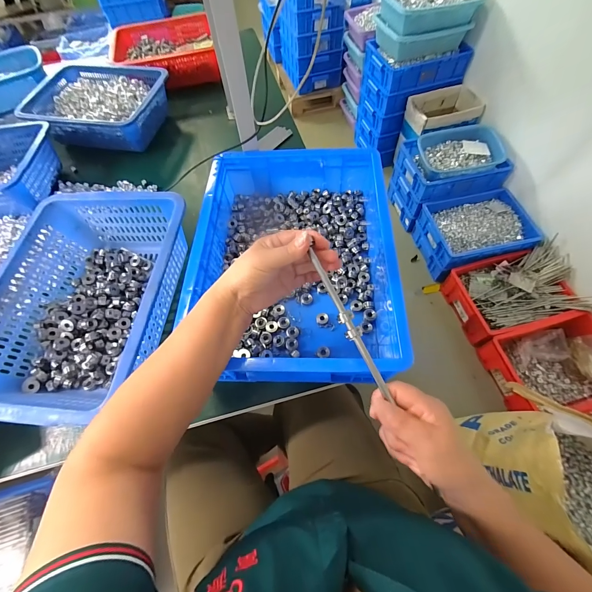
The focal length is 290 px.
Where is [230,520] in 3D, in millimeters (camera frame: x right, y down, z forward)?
(-122, 418, 545)

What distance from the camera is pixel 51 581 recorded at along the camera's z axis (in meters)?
0.180

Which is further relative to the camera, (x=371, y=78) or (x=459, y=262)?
(x=371, y=78)

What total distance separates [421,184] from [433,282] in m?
0.453

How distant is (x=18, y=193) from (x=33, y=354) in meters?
0.345

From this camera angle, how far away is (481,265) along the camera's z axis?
131.3 cm

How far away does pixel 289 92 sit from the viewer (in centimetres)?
211.6

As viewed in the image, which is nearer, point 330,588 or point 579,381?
point 330,588

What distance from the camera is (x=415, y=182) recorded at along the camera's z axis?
136.3cm

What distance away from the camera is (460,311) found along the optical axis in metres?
1.268

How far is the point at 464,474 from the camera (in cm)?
27.5

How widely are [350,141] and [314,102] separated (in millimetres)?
394

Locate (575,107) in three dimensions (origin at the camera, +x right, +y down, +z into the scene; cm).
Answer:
(120.1, -80.9, 124.1)

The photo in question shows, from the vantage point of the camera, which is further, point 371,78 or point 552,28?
point 371,78

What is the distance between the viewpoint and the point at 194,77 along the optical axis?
2.737 feet

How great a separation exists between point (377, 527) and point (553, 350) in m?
1.337

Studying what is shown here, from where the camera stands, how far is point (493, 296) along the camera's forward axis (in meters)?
1.193

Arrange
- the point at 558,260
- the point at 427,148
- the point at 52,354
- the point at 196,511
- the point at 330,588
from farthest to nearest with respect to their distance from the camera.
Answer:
the point at 427,148 → the point at 558,260 → the point at 196,511 → the point at 52,354 → the point at 330,588

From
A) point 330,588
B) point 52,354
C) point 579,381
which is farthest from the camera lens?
point 579,381

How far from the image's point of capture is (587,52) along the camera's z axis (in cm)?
111.2

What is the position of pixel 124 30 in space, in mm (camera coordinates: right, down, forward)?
(-494, -767, 831)

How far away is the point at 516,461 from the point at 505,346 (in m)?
0.756

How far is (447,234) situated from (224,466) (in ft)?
4.075
